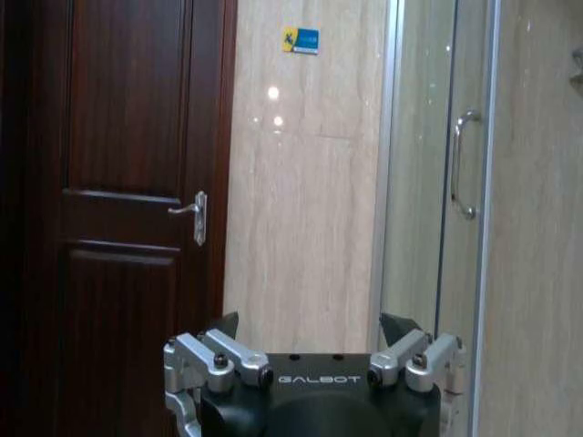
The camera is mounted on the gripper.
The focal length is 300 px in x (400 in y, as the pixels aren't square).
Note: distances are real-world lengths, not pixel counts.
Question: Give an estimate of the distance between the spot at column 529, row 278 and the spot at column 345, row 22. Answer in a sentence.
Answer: The segment joining the spot at column 529, row 278 and the spot at column 345, row 22 has a length of 39.4 inches.

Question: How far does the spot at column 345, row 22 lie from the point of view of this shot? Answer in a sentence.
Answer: The spot at column 345, row 22 is at a depth of 41.9 inches.

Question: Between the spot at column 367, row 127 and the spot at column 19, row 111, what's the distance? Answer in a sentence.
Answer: The segment joining the spot at column 367, row 127 and the spot at column 19, row 111 has a length of 49.3 inches.

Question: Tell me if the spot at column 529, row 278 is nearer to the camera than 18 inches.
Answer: no

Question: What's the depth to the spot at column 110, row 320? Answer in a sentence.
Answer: The depth of the spot at column 110, row 320 is 44.0 inches.

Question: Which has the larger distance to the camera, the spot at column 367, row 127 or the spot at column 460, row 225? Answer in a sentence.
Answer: From the camera's viewpoint, the farther of the spot at column 367, row 127 and the spot at column 460, row 225 is the spot at column 367, row 127.

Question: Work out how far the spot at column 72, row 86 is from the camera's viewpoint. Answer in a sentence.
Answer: The range from the camera to the spot at column 72, row 86 is 43.6 inches.

